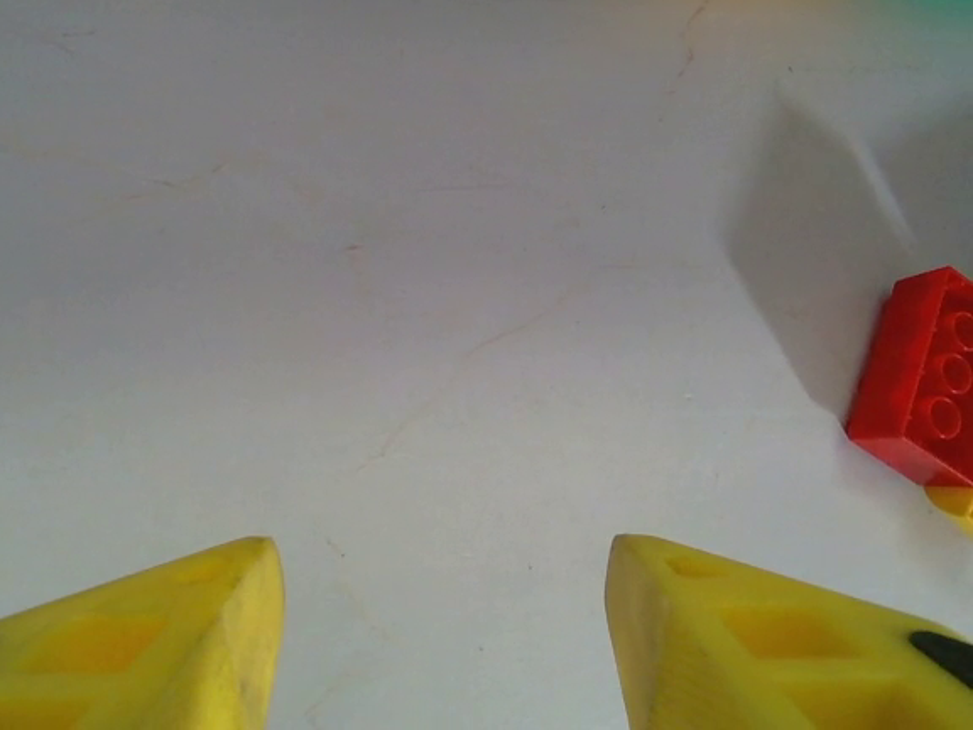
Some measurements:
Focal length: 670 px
Distance from the fingertips to the red lego: 0.184 metres.
